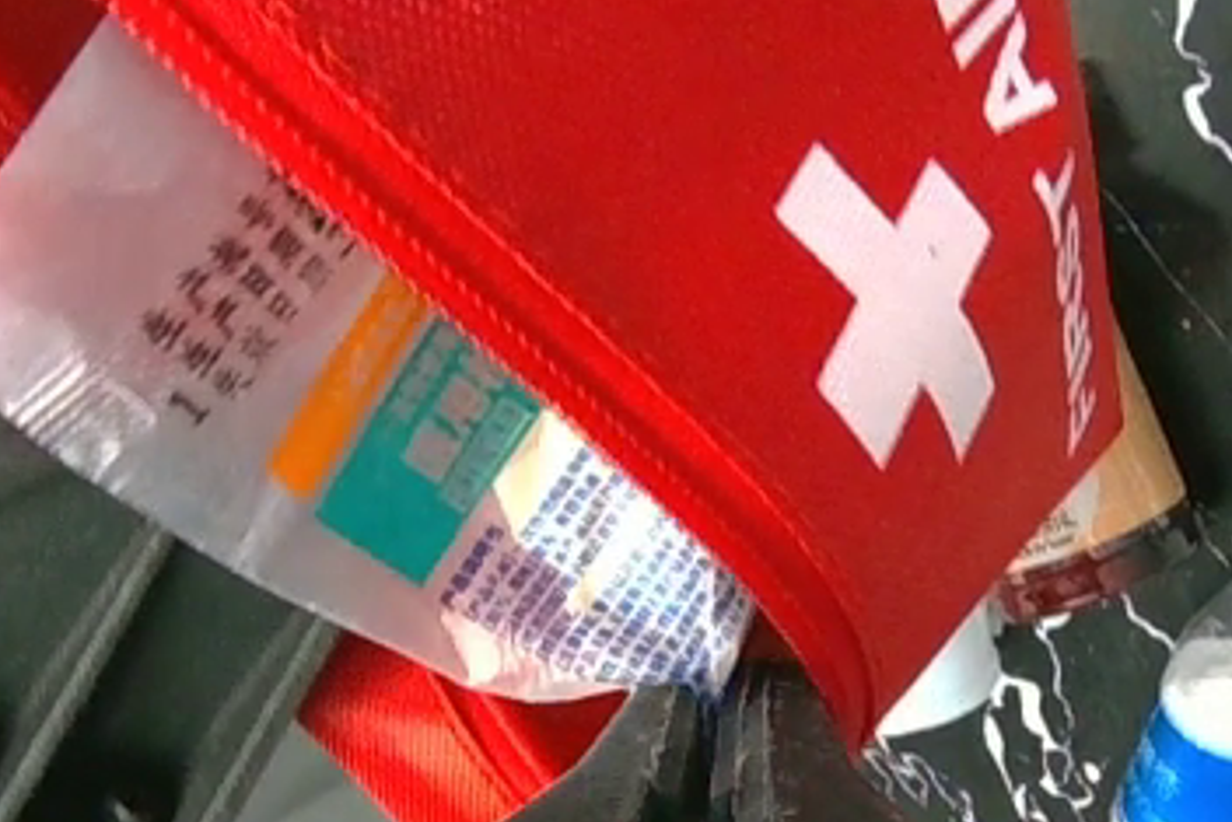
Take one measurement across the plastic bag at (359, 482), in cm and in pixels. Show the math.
Physical size ≈ 6.6 cm
Edge pixels: (0, 175), (603, 691)
Apparent size = √((603 − 0)² + (691 − 175)²) = 794 px
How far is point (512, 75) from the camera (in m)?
0.10
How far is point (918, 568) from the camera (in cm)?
14.8
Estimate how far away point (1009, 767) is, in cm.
34.2
